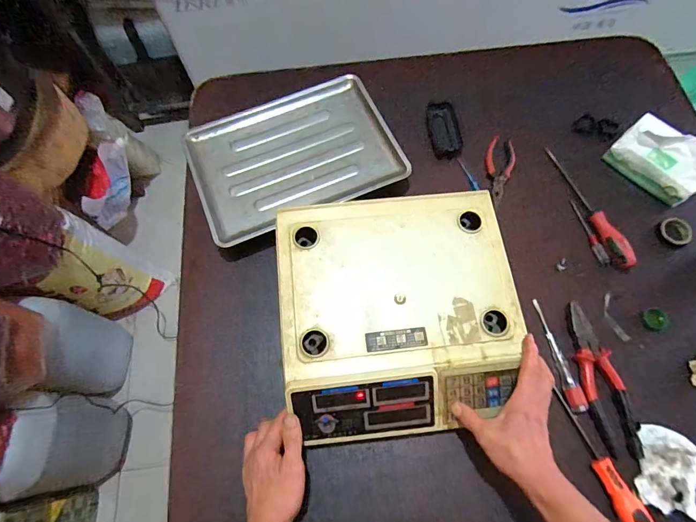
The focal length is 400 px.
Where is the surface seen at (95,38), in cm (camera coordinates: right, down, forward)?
(-100.3, -88.5, 159.2)

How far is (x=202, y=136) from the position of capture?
71.9 centimetres

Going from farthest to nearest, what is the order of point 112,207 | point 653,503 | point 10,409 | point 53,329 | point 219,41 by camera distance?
point 112,207 → point 219,41 → point 53,329 → point 10,409 → point 653,503

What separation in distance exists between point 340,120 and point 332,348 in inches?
16.83

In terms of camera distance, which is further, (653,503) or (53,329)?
(53,329)

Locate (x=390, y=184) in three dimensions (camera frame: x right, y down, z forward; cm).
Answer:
(7.2, -12.8, 66.7)

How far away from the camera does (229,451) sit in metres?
0.552

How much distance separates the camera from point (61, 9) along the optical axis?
1.516 meters

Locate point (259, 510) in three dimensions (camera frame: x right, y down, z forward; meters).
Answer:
(-0.099, 0.278, 0.443)

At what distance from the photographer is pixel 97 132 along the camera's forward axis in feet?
4.339

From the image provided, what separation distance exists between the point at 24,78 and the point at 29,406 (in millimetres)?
897

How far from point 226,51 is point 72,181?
1.990 ft

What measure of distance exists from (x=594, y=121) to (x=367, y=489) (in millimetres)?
722

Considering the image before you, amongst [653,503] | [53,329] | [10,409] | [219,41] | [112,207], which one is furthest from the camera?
[112,207]

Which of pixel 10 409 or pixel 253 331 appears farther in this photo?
pixel 10 409

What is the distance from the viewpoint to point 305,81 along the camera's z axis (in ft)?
2.859

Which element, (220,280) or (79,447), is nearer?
(220,280)

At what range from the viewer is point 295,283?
0.546 meters

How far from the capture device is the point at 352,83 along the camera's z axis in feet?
2.439

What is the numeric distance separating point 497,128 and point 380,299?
1.662ft

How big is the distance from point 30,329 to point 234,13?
3.166 ft

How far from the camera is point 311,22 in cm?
117.4

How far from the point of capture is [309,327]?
20.54 inches
